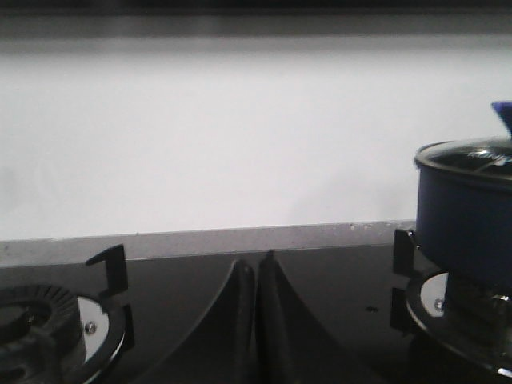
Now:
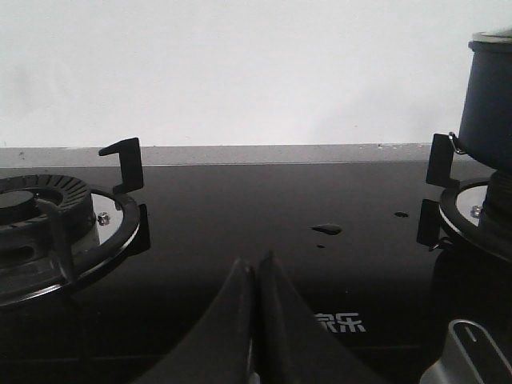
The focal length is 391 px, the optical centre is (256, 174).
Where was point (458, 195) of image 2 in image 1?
[422, 286]
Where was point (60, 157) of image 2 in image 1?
[45, 251]
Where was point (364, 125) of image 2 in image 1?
[336, 206]
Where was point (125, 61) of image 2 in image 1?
[111, 156]
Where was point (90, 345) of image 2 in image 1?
out of view
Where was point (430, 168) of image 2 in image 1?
[396, 259]
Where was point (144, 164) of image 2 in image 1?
[128, 259]
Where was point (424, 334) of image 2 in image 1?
out of view
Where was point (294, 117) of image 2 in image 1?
[271, 201]
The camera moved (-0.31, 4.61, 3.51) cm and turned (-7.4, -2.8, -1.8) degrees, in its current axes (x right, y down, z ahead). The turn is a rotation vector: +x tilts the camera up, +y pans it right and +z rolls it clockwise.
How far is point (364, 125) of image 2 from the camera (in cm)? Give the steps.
In image 1: (336, 206)
Lens distortion: small
Corrected for the turn = (336, 206) rotated by (7.4, 2.8, 1.8) degrees = (356, 158)
Disparity in y = 158 − 125 = 33 px
Pixels from centre = 158 − 174 = -16 px
Depth = (focal length × move down − pixels from centre × move ahead) ÷ disparity = (391 × 4.61 − (-16) × 3.51) ÷ 33 = (1802.51 − (-56.16)) ÷ 33 = 1858.67 ÷ 33 = 56.3 cm
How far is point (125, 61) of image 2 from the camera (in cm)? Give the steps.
In image 1: (111, 156)
Lens distortion: small
Corrected for the turn = (111, 156) rotated by (7.4, 2.8, 1.8) degrees = (132, 101)
Disparity in y = 101 − 61 = 40 px
Pixels from centre = 101 − 174 = -73 px
Depth = (focal length × move down − pixels from centre × move ahead) ÷ disparity = (391 × 4.61 − (-73) × 3.51) ÷ 40 = (1802.51 − (-256.23)) ÷ 40 = 2058.74 ÷ 40 = 51.5 cm
